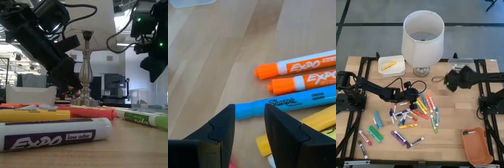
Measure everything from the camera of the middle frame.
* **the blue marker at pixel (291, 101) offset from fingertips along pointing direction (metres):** 0.047
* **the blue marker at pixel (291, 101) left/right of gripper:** right
